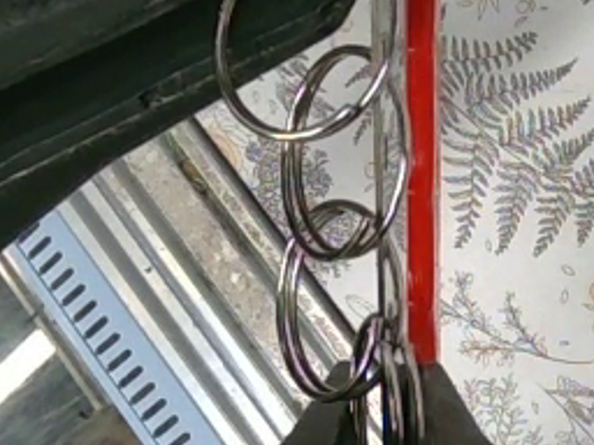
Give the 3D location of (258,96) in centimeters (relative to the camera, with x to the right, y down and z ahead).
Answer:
(-1.8, -6.4, 46.7)

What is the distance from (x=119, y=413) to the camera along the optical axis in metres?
0.502

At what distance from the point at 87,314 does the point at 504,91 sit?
0.253 meters

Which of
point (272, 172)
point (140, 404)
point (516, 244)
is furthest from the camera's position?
point (140, 404)

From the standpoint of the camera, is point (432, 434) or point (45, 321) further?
point (45, 321)

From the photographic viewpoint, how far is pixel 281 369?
468 millimetres

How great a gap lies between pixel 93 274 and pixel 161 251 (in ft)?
0.141

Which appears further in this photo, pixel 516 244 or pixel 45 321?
pixel 45 321

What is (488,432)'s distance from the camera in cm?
42.9

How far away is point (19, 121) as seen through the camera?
0.387ft

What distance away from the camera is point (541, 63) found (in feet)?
1.364

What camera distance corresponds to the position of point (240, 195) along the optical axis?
1.553 feet

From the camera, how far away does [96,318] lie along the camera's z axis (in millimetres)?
506

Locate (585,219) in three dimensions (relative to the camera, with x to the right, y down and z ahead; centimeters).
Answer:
(13.4, -0.2, 41.0)

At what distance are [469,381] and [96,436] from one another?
0.693ft

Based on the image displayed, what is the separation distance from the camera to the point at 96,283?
505 mm

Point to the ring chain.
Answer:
(390,388)

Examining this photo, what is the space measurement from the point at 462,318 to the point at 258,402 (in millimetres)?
117

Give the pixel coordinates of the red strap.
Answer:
[421,86]
